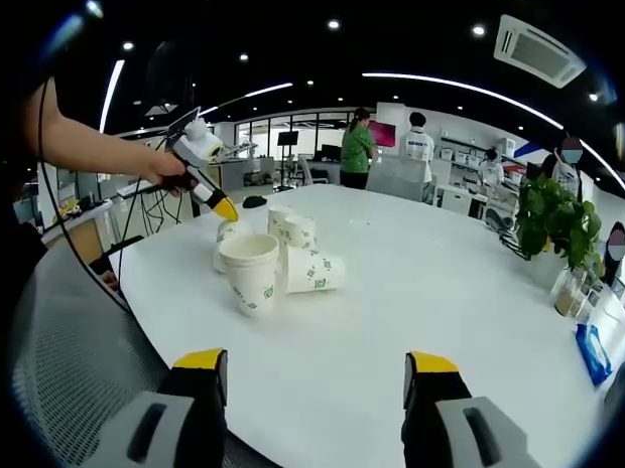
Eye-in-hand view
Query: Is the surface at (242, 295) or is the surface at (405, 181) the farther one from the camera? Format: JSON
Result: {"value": "surface at (405, 181)"}
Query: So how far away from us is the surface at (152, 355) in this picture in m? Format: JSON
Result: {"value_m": 0.177}
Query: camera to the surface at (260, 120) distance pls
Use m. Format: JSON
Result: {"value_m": 4.827}
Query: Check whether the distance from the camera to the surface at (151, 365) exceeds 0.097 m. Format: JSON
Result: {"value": true}
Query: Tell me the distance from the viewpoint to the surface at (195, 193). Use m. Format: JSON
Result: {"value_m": 0.316}
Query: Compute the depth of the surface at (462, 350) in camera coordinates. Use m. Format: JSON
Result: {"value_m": 0.192}
